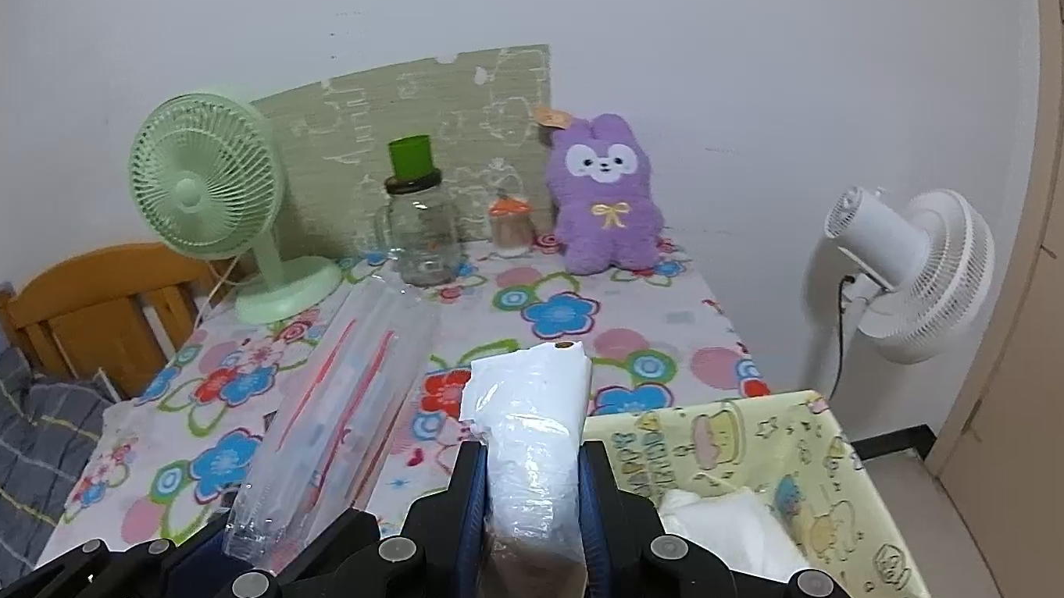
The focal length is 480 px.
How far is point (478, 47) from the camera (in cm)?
55.9
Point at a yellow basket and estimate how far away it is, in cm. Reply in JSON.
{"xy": [847, 465], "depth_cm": 19.6}
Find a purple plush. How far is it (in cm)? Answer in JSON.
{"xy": [605, 194], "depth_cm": 55.5}
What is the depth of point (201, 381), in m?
0.476
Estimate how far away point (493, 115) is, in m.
0.614
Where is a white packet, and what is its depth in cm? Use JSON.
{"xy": [530, 434], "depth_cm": 11.3}
